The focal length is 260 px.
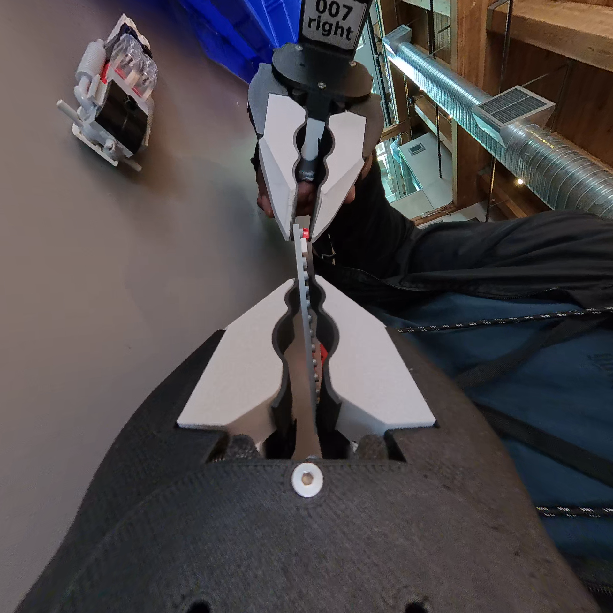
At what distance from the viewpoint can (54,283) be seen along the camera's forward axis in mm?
87

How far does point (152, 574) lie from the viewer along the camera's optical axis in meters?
0.04

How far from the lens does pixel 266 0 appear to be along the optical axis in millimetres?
369

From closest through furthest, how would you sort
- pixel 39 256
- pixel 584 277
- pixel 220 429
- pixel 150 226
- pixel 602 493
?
pixel 220 429
pixel 39 256
pixel 150 226
pixel 602 493
pixel 584 277

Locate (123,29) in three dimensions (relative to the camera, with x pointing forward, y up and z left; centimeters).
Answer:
(13.6, 14.6, 9.7)

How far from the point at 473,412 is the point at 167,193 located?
177mm

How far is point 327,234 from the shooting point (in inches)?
16.00

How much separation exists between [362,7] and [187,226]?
0.18 metres

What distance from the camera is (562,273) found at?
0.26 metres

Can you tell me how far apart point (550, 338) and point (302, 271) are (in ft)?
0.83

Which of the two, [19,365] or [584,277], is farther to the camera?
[584,277]

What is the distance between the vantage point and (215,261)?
17.4 cm

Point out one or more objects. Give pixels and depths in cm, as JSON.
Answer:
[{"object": "long grey studded plate", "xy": [303, 262], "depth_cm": 14.2}, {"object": "brown table", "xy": [99, 298], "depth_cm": 9.9}]

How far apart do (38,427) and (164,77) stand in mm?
228

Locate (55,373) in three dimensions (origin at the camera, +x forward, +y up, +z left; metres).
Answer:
(0.081, -0.021, 0.079)

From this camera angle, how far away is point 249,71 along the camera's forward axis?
38.0 cm

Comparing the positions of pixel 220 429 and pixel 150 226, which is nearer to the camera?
pixel 220 429

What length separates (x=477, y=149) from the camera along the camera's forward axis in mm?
4526
